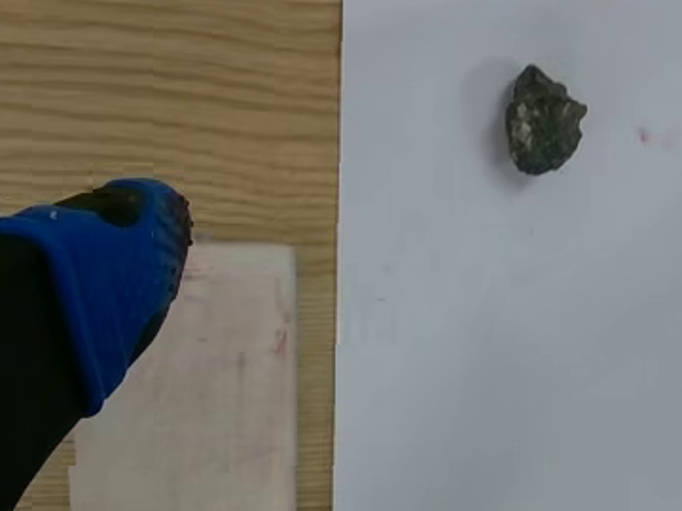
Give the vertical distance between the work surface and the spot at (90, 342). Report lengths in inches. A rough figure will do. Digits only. 5
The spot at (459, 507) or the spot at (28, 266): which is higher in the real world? spot at (28, 266)
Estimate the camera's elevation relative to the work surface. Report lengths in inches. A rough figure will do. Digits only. 8
